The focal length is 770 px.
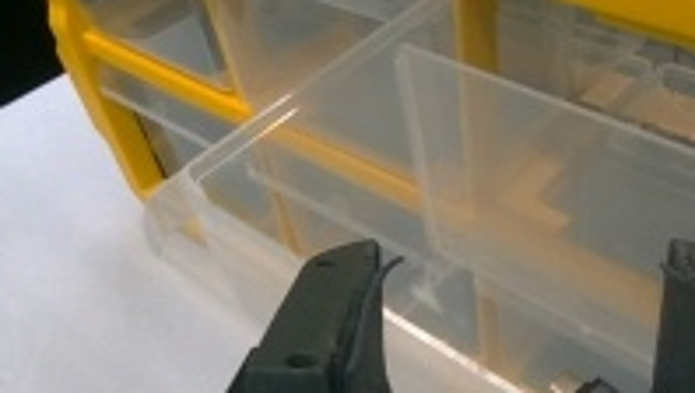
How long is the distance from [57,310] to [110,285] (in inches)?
1.15

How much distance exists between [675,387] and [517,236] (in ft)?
0.348

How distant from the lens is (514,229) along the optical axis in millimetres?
199

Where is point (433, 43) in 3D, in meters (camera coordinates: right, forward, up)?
(0.023, 0.206, 0.040)

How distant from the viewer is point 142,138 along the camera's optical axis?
1.473ft

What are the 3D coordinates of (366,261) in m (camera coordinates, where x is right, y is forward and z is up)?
(0.003, 0.105, -0.009)

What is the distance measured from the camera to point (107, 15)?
0.395 m

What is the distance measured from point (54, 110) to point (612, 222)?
50.8cm

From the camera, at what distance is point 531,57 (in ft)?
0.710

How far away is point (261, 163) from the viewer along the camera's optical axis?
0.182 metres

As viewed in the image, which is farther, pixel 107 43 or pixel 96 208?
pixel 96 208

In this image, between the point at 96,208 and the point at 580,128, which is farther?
the point at 96,208

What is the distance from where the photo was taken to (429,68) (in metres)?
0.190

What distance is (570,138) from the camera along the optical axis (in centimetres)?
16.8

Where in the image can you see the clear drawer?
(422, 391)

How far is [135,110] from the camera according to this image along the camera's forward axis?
15.72 inches

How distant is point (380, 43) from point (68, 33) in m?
0.262

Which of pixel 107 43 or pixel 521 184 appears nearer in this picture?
pixel 521 184
